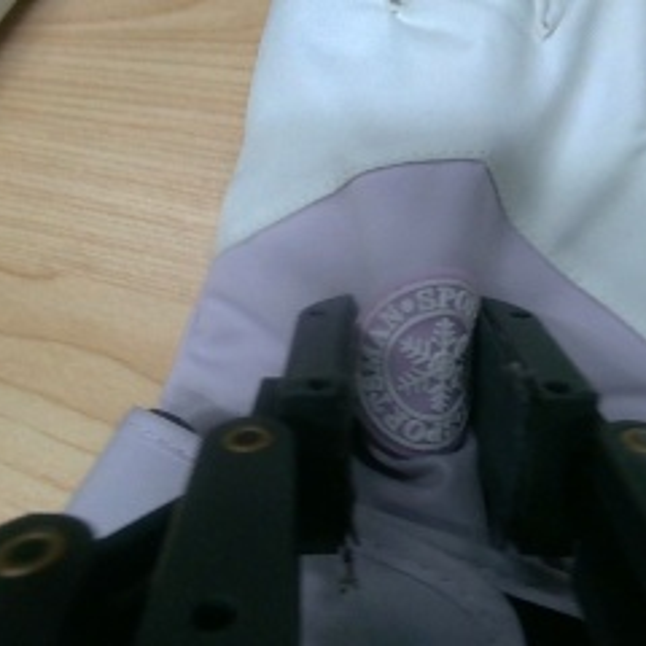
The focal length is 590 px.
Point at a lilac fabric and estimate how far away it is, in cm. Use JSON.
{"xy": [413, 370], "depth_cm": 9.2}
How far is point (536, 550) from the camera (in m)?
0.077
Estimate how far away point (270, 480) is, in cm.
6.2
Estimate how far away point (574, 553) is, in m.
0.075
